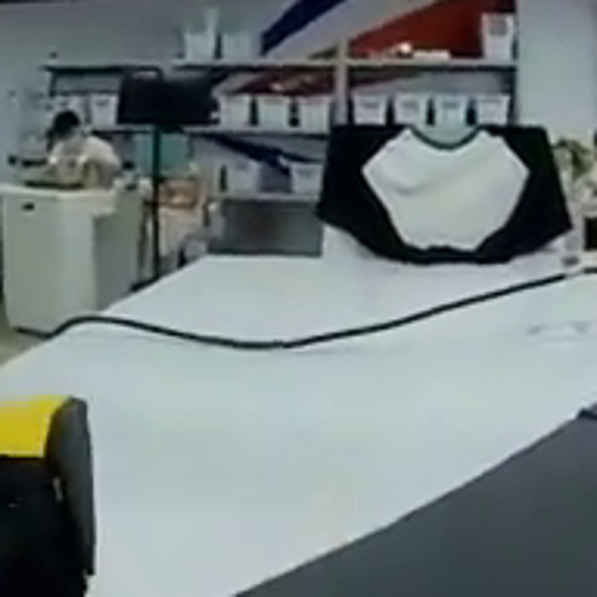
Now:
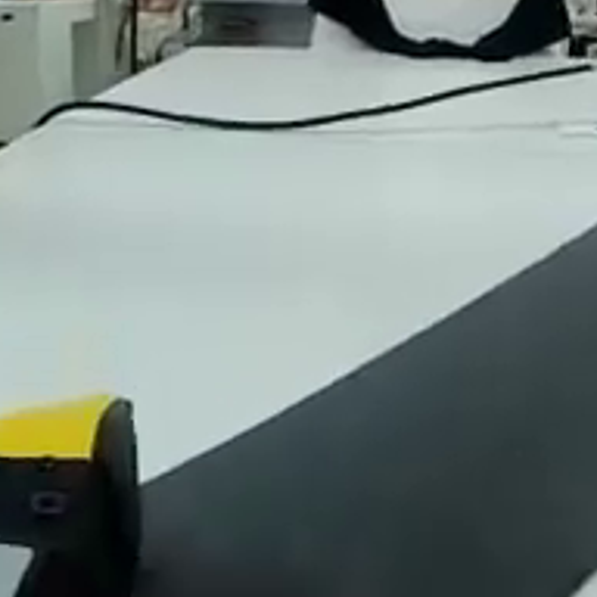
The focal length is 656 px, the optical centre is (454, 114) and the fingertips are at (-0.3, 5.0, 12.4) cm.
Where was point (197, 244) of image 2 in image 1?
[190, 456]
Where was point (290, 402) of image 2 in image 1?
[248, 587]
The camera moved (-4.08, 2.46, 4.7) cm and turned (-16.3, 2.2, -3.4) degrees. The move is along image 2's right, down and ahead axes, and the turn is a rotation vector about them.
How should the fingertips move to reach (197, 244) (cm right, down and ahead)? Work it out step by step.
Same point in image 1: (190, 456)
Lens distortion: too large to triangulate
Depth ≈ 28.4 cm
Right of the camera ≈ -12.0 cm
Down from the camera ≈ 6.0 cm
From the fingertips = (right, down, depth) − fingertips = (-12.0, 6.0, 28.4) − (-0.3, 5.0, 12.4) = (-11.7, 1.0, 16.0) cm
Would the fingertips close on that exact spot? no
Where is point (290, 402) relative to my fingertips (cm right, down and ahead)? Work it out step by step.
Same point in image 1: (248, 587)
Lens distortion: too large to triangulate
Depth ≈ 17.6 cm
Right of the camera ≈ -4.8 cm
Down from the camera ≈ 8.5 cm
From the fingertips = (right, down, depth) − fingertips = (-4.8, 8.5, 17.6) − (-0.3, 5.0, 12.4) = (-4.5, 3.5, 5.2) cm
Would the fingertips close on that exact spot? no
